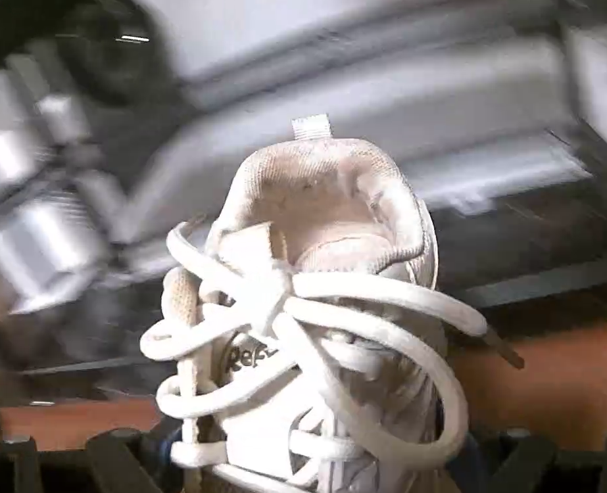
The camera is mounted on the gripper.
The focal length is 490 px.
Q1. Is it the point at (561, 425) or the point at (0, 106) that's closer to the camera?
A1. the point at (561, 425)

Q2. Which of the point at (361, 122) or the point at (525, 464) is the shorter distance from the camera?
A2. the point at (525, 464)

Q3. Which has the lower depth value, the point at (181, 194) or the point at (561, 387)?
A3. the point at (561, 387)

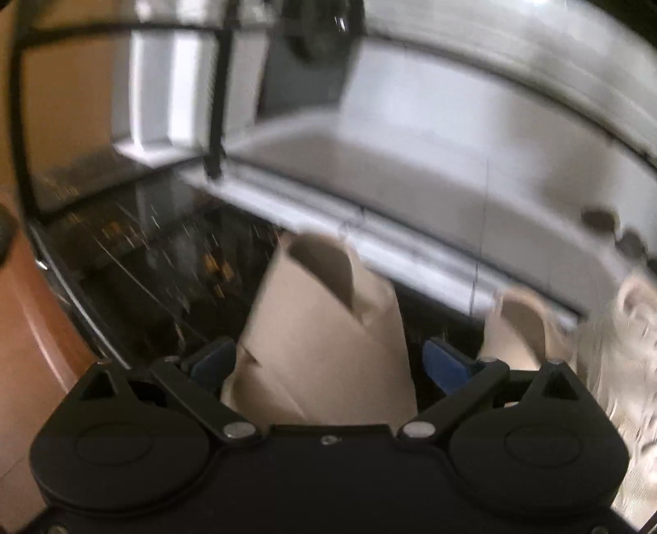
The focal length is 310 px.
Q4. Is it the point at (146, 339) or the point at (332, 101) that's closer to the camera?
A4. the point at (146, 339)

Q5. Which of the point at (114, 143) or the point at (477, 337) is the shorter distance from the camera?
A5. the point at (477, 337)

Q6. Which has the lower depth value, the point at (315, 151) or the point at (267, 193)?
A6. the point at (267, 193)

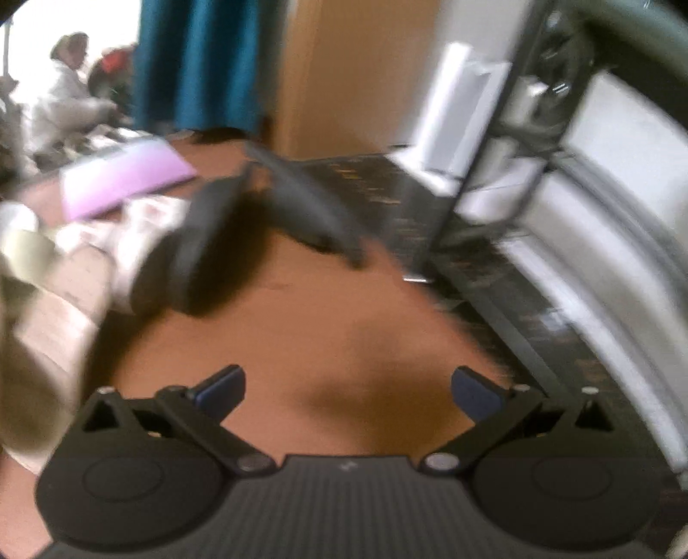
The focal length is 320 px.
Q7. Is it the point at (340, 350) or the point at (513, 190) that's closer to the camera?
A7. the point at (340, 350)

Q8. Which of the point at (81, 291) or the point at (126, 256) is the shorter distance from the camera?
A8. the point at (81, 291)

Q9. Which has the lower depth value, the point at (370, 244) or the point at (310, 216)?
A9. the point at (310, 216)

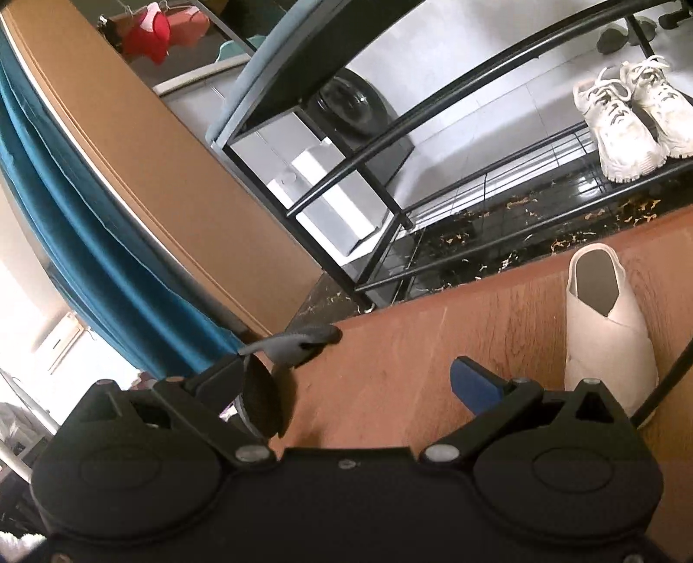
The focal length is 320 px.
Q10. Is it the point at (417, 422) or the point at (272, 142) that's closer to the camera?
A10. the point at (417, 422)

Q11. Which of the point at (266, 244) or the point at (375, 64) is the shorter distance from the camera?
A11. the point at (266, 244)

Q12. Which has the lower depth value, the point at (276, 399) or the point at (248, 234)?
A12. the point at (276, 399)

